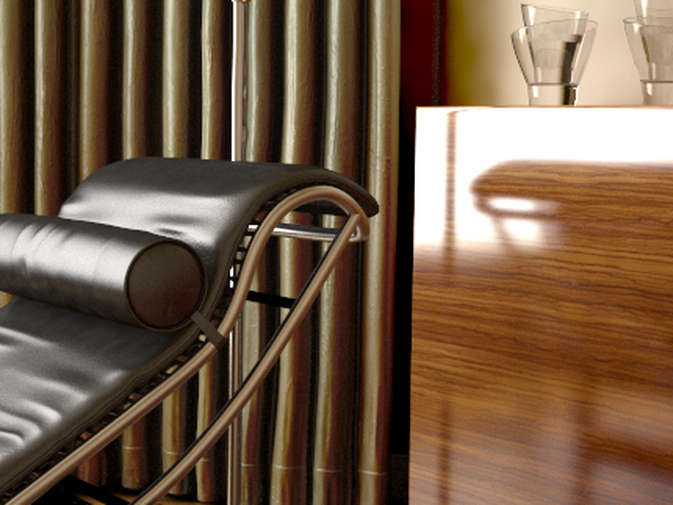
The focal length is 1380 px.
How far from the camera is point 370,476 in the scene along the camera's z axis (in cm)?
298

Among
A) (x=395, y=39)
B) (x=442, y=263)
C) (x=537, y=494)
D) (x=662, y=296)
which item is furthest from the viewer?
(x=395, y=39)

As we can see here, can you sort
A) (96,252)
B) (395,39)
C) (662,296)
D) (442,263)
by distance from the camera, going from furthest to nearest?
(395,39) > (442,263) > (662,296) > (96,252)

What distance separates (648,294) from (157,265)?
0.76m

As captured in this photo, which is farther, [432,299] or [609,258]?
[432,299]

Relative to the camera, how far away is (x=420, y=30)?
10.4ft

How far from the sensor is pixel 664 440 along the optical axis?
2099mm

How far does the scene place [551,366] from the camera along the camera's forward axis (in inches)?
90.0

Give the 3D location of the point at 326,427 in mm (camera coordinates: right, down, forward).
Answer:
(-21, 377, 2996)

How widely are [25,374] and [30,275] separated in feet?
0.52

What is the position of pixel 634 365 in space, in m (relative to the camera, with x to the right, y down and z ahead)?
(0.46, 0.17, 2.14)

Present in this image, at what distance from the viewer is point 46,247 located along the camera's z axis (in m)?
2.06

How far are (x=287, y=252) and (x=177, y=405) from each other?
451 millimetres

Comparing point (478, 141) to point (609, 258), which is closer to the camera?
point (609, 258)

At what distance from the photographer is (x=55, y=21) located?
3.09 meters

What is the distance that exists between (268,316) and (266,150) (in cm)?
36

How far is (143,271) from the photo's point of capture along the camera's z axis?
1867mm

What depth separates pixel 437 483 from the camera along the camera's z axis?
2.54m

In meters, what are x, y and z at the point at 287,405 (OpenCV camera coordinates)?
(-0.11, 0.33, 3.02)

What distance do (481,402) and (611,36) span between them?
0.81 m

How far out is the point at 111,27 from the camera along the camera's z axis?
313 centimetres

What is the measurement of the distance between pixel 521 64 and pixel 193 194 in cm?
72
